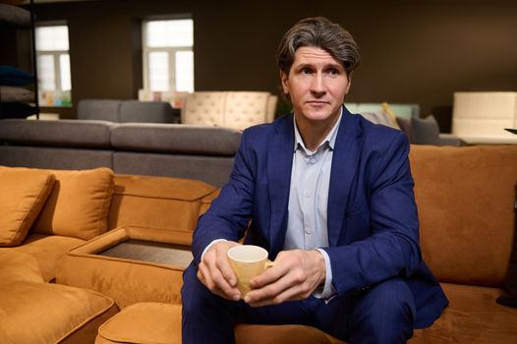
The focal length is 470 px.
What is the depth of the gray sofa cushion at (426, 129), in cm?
487.1
